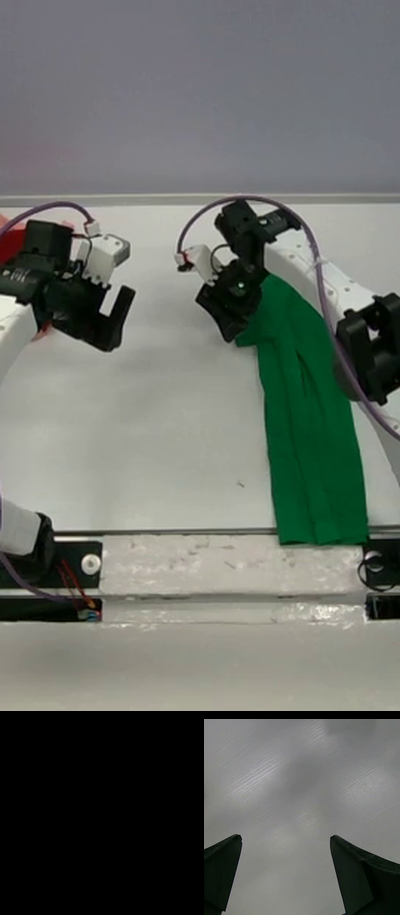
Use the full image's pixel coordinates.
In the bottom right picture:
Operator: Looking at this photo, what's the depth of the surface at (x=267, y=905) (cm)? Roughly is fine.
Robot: 34 cm.
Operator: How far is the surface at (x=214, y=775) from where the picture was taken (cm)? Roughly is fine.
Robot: 26 cm.
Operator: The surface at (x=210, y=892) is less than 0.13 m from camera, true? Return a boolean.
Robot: True
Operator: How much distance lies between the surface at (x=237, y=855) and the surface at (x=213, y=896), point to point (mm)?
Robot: 45 mm.
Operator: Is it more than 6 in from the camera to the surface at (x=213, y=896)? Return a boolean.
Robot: False
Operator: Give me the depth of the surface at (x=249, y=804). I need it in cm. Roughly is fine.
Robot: 28 cm.
